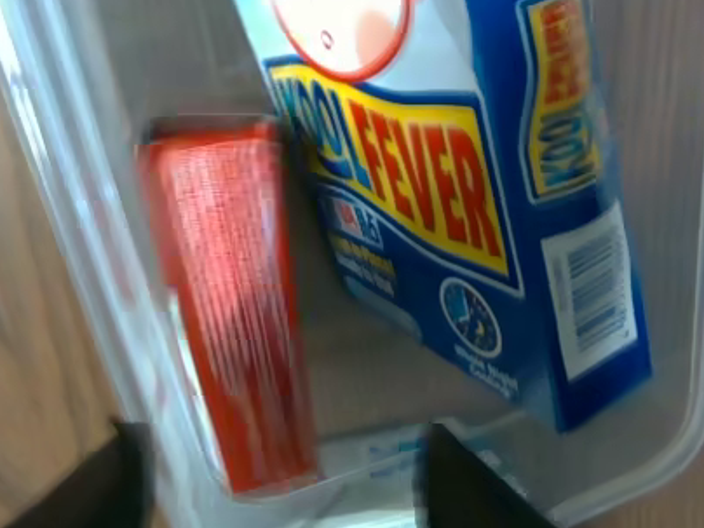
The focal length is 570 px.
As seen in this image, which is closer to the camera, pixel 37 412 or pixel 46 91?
pixel 46 91

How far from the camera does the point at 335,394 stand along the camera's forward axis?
0.760 feet

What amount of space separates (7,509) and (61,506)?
173 millimetres

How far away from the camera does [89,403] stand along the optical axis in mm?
195

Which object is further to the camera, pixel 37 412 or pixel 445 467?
pixel 37 412

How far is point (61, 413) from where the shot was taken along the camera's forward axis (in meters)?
0.192

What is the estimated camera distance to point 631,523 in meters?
0.328

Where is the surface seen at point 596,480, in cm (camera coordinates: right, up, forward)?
(12.5, -11.1, 30.7)

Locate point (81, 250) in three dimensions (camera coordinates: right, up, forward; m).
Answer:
(-0.090, 0.005, 0.179)

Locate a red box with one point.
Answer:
(229, 300)

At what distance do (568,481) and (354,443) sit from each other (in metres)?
0.126

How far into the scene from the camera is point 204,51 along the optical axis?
0.576 ft

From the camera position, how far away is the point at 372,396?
0.239 metres

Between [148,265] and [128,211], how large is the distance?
2.0 centimetres

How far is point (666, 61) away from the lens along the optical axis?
24.3cm

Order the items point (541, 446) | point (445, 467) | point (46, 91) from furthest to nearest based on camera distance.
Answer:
point (541, 446), point (46, 91), point (445, 467)

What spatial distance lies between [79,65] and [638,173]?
0.739 ft

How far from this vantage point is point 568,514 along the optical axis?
1.007ft
